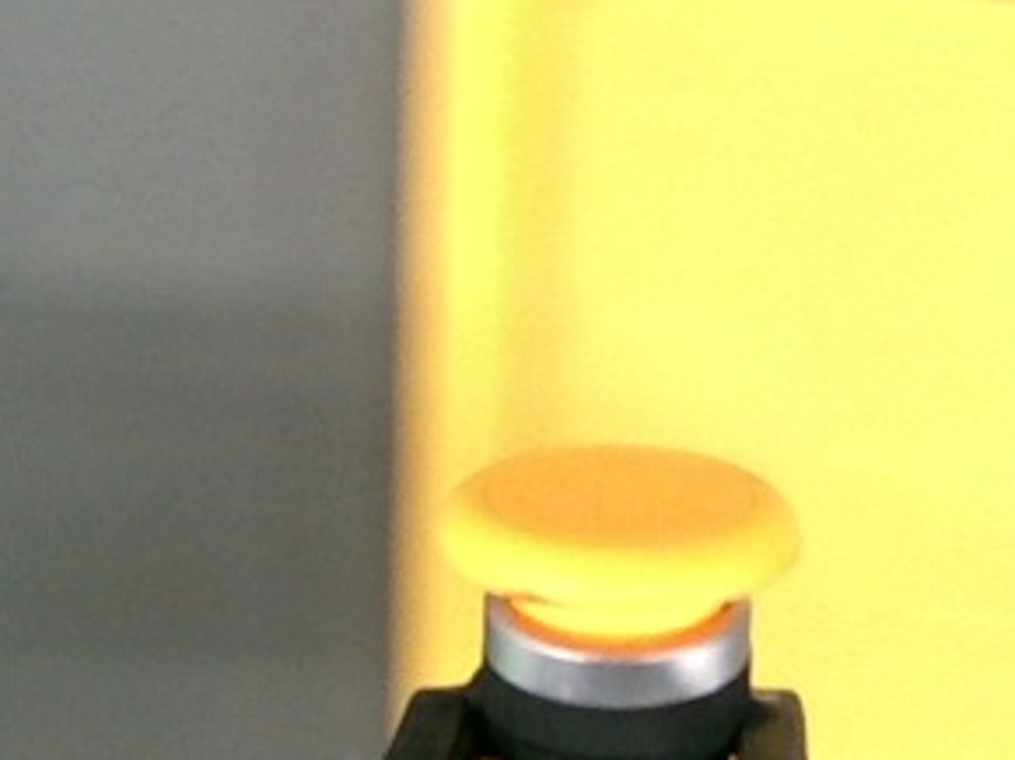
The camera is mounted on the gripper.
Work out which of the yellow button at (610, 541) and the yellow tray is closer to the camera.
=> the yellow button
